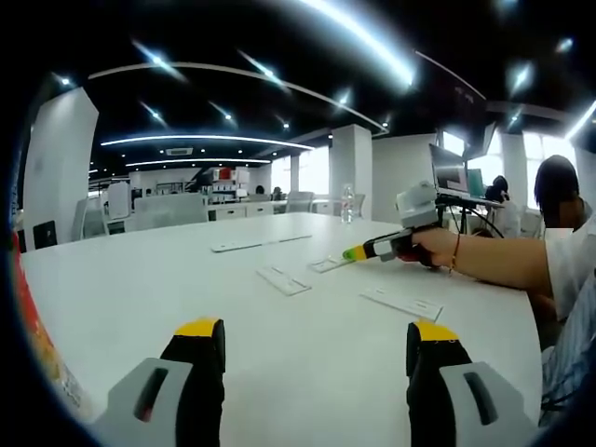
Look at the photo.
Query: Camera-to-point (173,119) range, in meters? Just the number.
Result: 2.97
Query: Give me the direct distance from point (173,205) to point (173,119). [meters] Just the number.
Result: 3.72
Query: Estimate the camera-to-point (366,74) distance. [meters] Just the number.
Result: 2.20
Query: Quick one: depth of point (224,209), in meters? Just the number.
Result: 2.19
